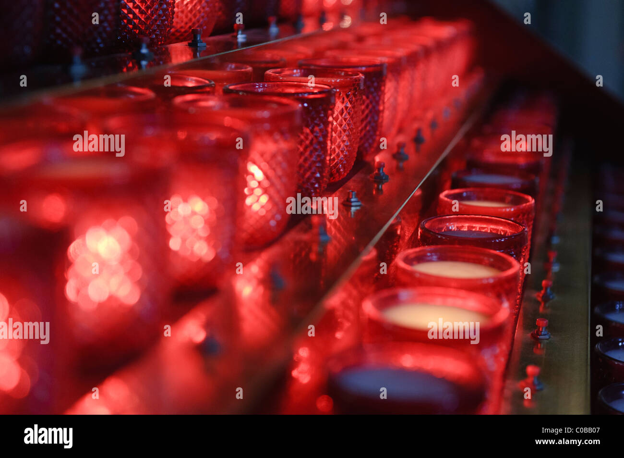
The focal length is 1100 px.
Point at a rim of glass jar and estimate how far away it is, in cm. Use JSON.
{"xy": [414, 362], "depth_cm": 45.3}
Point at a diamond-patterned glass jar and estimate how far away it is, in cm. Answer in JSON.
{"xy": [258, 155], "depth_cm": 48.0}
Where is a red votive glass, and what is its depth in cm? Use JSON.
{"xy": [105, 250], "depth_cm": 38.3}
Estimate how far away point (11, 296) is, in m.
0.358
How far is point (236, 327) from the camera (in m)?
0.431
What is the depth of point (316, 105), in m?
0.543
